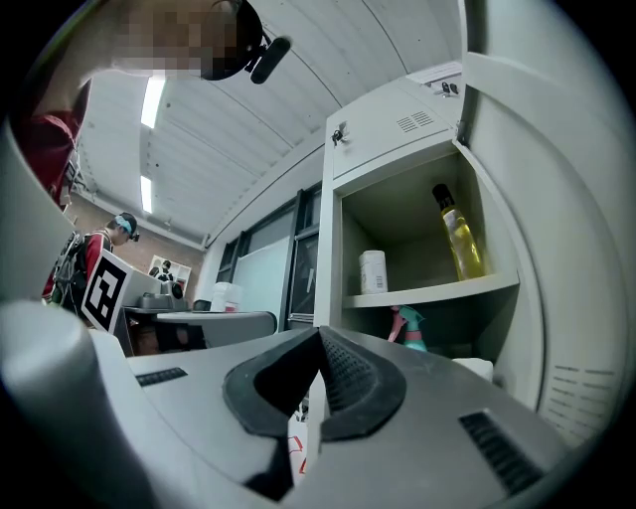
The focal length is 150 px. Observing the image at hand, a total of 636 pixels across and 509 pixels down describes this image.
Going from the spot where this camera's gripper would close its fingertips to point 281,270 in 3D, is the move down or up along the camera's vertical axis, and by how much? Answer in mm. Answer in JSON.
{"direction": "down", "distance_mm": 145}

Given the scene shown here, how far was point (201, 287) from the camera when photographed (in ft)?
9.611

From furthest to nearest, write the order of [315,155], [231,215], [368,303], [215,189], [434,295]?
[231,215] → [215,189] → [315,155] → [368,303] → [434,295]

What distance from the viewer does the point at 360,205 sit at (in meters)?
0.371

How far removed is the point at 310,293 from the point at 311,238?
559 millimetres

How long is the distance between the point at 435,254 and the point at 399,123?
428mm

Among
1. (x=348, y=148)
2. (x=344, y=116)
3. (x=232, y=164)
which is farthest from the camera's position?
(x=232, y=164)

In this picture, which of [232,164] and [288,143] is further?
[232,164]

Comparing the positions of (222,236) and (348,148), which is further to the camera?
(222,236)

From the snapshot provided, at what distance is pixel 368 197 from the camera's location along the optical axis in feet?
1.100

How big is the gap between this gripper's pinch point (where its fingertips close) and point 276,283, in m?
1.613

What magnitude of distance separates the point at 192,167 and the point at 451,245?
2.946m

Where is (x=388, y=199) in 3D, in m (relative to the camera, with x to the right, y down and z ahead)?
(0.164, -0.129, 0.330)

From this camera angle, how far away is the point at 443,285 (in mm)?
170

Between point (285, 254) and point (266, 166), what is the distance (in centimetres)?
127.1

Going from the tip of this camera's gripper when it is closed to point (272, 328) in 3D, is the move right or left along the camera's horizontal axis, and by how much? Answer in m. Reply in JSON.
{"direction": "left", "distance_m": 0.037}

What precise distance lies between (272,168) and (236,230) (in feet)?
5.529

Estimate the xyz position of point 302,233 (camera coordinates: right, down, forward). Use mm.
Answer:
(-173, -206, 1521)

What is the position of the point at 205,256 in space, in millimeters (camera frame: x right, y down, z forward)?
(-3222, 106, 3641)

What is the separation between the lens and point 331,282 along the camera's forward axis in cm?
22.7

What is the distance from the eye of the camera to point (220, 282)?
123.3 centimetres

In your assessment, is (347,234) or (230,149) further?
(230,149)

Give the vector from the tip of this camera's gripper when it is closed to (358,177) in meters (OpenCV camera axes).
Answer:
(0.083, -0.202, 0.165)

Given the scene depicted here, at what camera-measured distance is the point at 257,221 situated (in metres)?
2.605

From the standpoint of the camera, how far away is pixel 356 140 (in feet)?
1.038

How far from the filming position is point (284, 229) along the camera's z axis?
205.0 cm

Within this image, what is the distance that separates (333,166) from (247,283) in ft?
7.087
